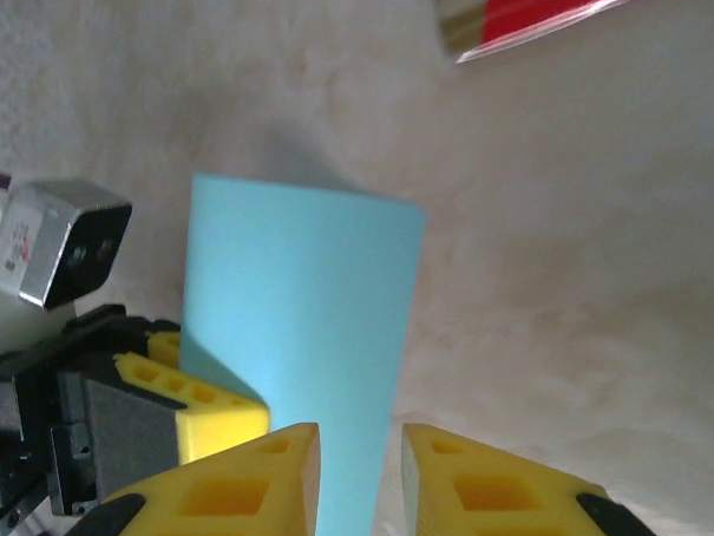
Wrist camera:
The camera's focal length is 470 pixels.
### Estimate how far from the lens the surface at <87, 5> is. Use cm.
About 32.4 centimetres

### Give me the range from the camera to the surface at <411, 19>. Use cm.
About 15.2 centimetres

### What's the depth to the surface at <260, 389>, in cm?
About 18.0 centimetres

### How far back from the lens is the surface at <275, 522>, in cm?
About 5.8 centimetres

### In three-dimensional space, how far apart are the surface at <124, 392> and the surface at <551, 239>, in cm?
About 14.9 centimetres

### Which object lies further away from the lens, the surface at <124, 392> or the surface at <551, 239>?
The surface at <124, 392>

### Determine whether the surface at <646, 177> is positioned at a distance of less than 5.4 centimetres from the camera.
No

